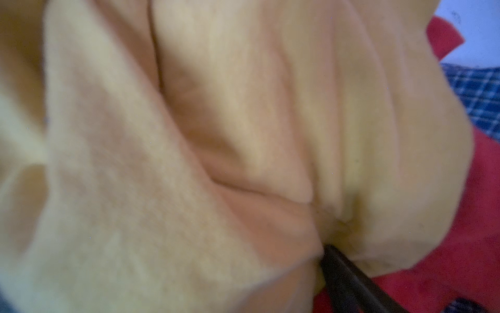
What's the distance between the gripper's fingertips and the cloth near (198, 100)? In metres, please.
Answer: 0.08
